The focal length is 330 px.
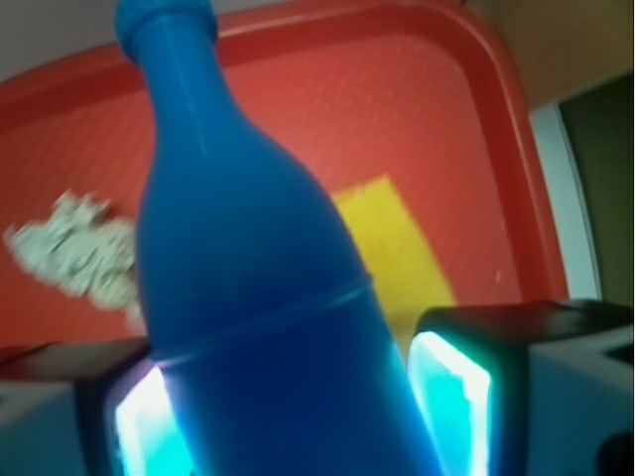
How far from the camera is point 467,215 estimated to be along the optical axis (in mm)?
171

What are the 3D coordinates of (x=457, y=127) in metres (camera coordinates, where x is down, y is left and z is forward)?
(-0.061, -0.082, 0.169)

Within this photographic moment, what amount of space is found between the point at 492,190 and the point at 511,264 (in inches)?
1.64

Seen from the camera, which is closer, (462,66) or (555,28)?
(555,28)

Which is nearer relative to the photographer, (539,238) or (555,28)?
(555,28)

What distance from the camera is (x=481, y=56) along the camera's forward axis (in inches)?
6.18

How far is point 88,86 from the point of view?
145mm

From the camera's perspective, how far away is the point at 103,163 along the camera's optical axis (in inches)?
6.03

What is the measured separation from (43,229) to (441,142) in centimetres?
19.4

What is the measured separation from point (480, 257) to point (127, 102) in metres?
0.197

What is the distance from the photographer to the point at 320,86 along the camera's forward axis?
0.161m

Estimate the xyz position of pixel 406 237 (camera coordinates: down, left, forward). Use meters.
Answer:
(-0.002, -0.049, 0.154)

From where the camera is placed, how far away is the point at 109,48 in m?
0.141

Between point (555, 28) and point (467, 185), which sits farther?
point (467, 185)

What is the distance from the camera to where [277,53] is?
0.517 ft

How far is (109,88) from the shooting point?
0.149 metres

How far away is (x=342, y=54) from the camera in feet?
0.530

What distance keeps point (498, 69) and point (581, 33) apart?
41mm

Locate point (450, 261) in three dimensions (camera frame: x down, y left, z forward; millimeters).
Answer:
(10, -79, 171)

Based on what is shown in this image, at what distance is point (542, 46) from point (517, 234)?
0.093 m

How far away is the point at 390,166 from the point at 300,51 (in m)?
0.073
